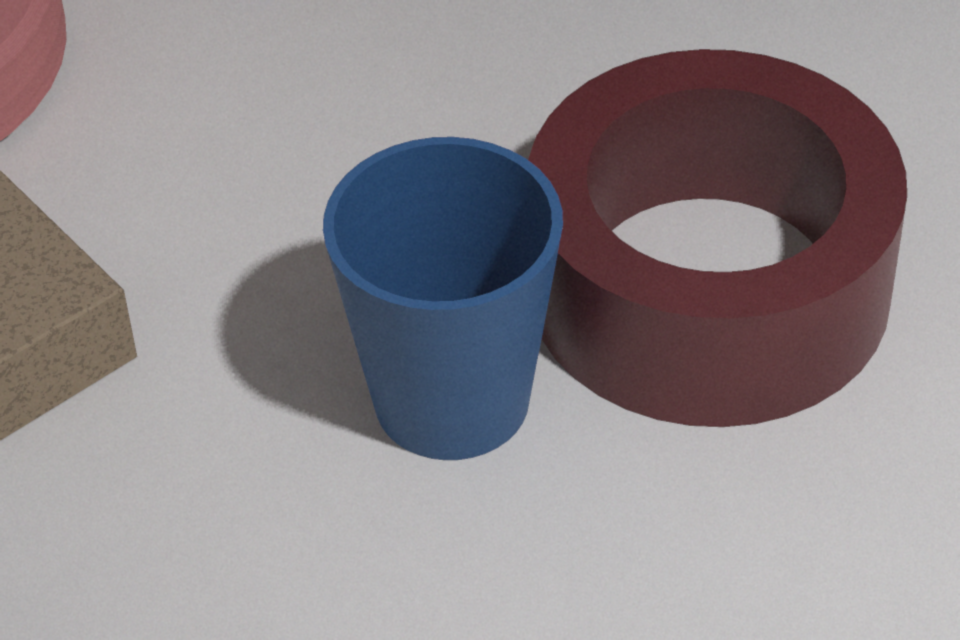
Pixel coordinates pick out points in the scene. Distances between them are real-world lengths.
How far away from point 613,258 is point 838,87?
0.10m

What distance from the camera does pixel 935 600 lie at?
2.184ft

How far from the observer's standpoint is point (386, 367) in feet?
2.20

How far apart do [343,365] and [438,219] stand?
60 millimetres

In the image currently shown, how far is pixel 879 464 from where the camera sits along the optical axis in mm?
697

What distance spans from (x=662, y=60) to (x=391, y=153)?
0.11 m

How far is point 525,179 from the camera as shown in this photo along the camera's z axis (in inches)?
26.56

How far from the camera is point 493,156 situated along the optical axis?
0.68m

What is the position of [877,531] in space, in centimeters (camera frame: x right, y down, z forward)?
(11.2, 6.0, 68.2)

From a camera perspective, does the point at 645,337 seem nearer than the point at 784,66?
Yes

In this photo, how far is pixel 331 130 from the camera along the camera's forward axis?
0.80 meters

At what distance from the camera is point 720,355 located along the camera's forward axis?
2.245 feet

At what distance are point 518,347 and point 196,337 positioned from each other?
0.12 meters

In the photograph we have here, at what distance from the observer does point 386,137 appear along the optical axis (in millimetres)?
793

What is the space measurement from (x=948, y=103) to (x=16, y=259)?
307 mm

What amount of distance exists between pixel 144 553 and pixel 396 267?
0.359 ft

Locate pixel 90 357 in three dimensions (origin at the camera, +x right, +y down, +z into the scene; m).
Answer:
(-0.115, 0.011, 0.716)

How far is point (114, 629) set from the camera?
0.67m

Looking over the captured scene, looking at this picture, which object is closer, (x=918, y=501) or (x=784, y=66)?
(x=918, y=501)

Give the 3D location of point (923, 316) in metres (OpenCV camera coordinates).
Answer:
(0.135, -0.001, 0.735)
